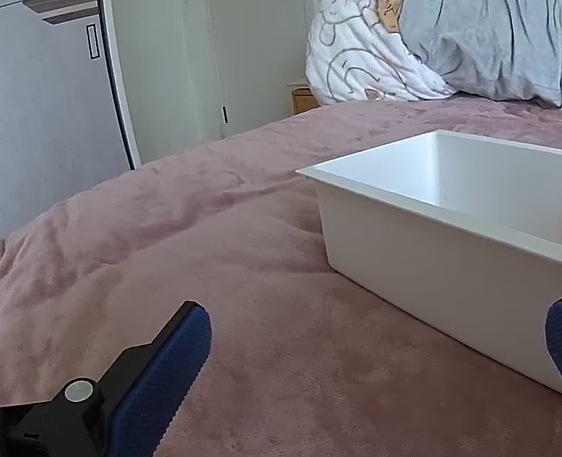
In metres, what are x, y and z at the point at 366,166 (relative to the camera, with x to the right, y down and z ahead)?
(0.081, -0.059, 0.389)

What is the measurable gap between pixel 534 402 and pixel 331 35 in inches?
36.23

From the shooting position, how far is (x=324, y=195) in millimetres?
343

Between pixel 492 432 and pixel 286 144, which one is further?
pixel 286 144

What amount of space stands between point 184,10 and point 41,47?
3.950 ft

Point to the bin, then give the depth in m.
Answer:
(507, 256), 0.193 m

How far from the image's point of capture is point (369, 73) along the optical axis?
895 millimetres

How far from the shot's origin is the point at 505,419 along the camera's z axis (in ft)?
0.630

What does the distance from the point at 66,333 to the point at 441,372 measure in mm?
298

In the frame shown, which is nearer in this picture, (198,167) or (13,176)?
(198,167)

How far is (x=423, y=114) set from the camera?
0.799 meters

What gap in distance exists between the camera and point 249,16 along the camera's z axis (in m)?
2.115

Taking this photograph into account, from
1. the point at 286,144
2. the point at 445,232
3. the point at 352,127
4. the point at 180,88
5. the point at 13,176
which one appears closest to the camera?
the point at 445,232

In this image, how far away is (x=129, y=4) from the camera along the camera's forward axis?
2.018 m

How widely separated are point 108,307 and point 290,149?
38.7 cm

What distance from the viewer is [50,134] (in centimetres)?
143.4

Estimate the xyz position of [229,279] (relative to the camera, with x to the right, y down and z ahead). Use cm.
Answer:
(-4.7, 4.6, 37.3)

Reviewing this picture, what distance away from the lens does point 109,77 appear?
1.558 metres
